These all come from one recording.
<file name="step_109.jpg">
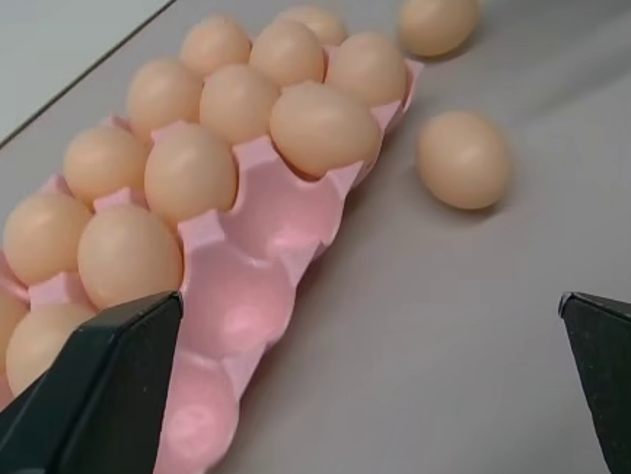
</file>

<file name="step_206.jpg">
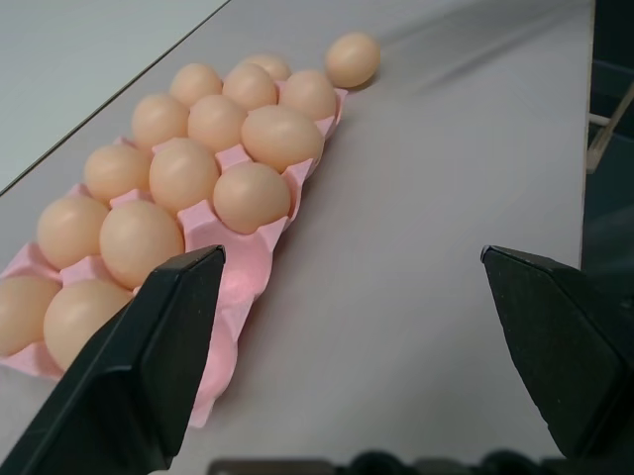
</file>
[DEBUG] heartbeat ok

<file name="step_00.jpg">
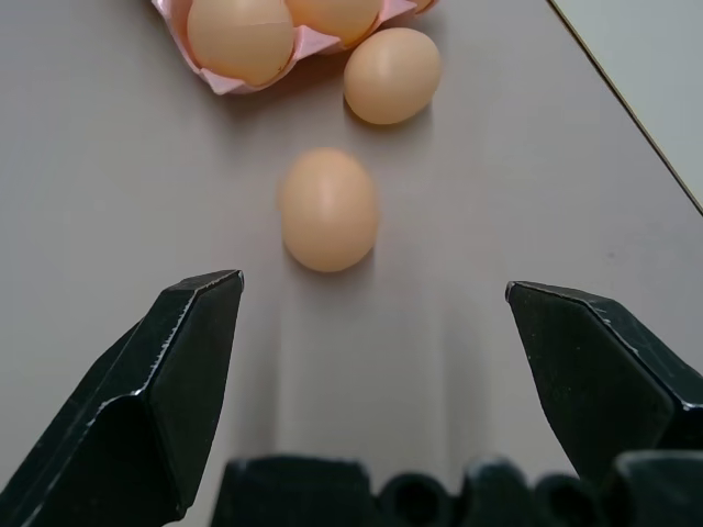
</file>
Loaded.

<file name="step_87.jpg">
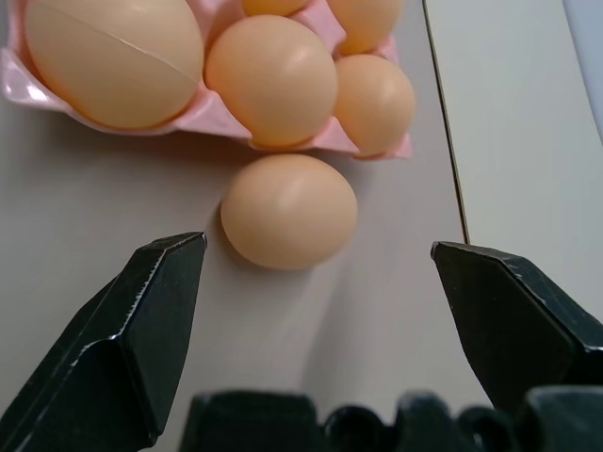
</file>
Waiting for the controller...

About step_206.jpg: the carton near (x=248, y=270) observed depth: 20 centimetres.
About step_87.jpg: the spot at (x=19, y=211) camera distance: 10 centimetres.
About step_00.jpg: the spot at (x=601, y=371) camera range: 7 centimetres.
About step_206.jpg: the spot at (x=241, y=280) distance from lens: 20 centimetres.
